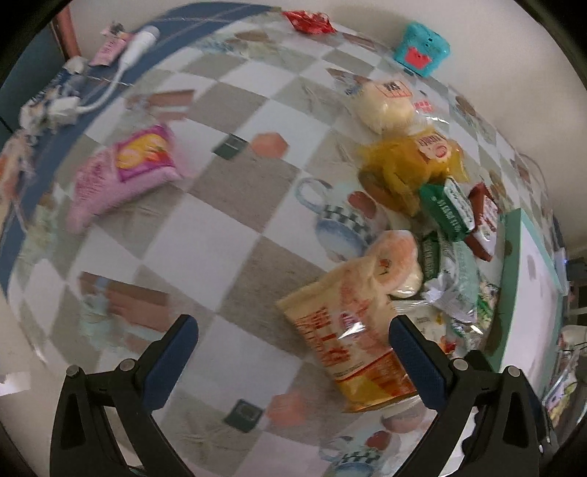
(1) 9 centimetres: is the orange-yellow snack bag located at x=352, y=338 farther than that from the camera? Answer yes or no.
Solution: Yes
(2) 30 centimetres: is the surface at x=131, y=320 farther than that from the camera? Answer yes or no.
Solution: No
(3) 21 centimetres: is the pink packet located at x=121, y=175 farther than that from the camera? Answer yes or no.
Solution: No
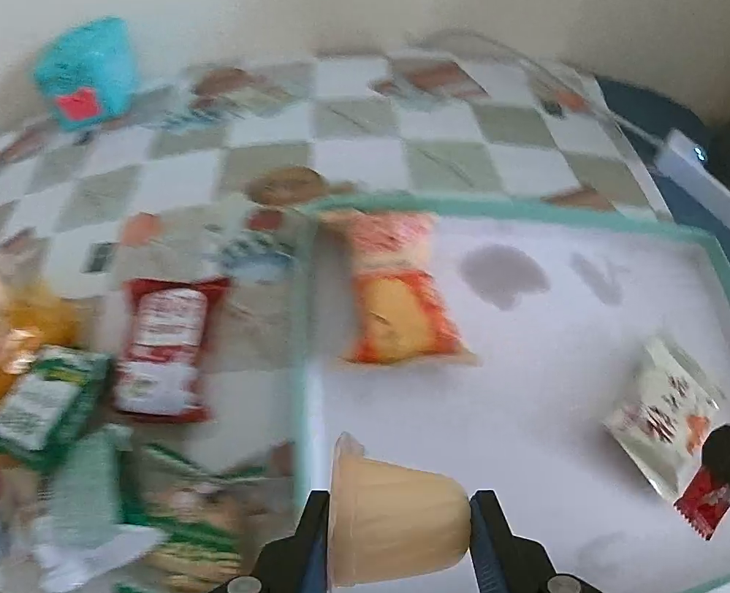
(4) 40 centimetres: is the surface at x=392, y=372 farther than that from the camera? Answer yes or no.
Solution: No
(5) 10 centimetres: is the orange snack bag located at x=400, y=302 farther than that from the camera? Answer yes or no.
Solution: Yes
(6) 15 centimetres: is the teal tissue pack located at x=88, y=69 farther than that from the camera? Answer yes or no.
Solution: Yes
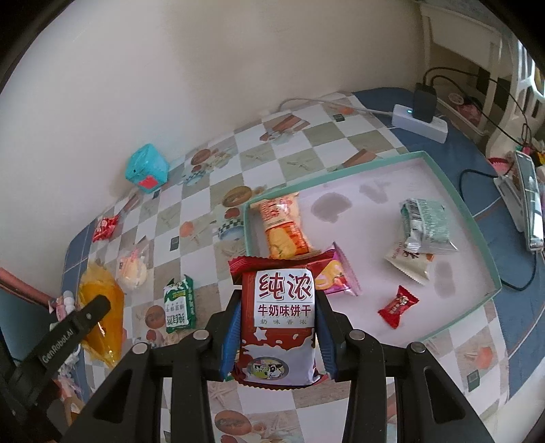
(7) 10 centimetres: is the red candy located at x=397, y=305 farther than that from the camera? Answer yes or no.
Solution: Yes
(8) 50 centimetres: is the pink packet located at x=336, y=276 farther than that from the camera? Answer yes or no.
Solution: No
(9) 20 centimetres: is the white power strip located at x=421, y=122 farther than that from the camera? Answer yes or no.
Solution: Yes
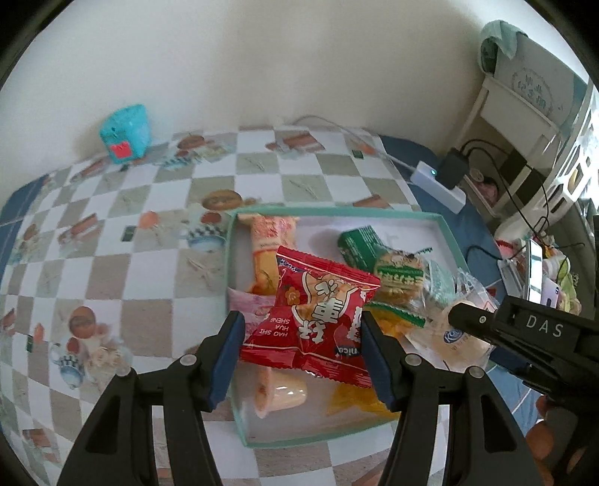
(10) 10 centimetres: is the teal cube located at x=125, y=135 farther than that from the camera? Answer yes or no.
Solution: Yes
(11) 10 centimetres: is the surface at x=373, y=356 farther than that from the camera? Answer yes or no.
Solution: No
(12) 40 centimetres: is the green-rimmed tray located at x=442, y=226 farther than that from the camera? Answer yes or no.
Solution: No
